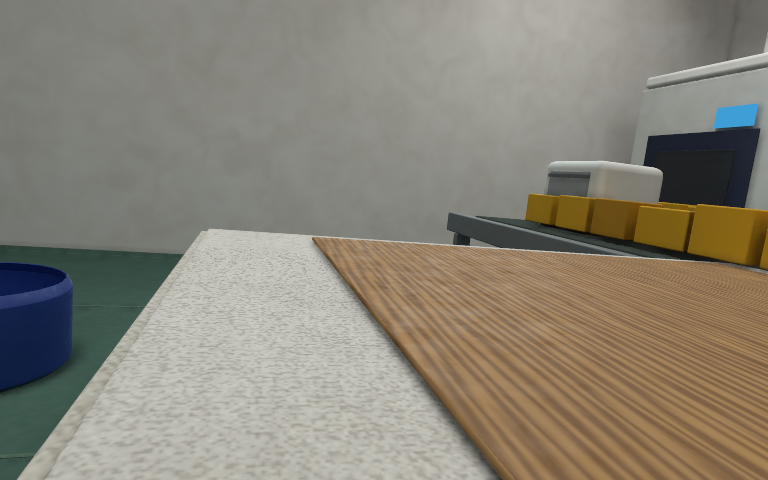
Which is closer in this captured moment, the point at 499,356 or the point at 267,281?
the point at 499,356

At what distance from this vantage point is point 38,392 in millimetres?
1853

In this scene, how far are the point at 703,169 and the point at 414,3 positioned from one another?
10.704 feet

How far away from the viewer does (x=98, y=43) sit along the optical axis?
4.288 metres

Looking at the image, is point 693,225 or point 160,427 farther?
point 693,225

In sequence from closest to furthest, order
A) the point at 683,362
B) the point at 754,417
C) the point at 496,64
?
the point at 754,417, the point at 683,362, the point at 496,64

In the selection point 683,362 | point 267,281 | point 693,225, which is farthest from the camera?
point 693,225

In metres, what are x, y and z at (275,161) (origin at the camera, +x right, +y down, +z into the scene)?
(-1.115, -0.807, 4.859)

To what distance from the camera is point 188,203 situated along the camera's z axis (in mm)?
4699

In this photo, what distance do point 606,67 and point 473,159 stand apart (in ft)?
6.711

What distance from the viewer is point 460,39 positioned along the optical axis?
518.1 centimetres

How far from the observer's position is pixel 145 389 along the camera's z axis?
367mm

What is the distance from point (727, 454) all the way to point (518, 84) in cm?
561.9

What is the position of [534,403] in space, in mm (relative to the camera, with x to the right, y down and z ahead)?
(123, 134, 387)

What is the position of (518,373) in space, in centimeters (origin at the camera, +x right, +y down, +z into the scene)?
(12.7, 12.6, 44.7)

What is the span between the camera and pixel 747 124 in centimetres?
396.8

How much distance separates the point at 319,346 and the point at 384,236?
4804mm

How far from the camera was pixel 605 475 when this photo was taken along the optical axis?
29.6 centimetres

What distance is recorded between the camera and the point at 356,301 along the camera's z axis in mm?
686

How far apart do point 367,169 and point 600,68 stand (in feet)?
10.272

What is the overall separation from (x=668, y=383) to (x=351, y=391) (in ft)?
1.023

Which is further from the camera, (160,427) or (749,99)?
(749,99)

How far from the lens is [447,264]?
101.2 cm
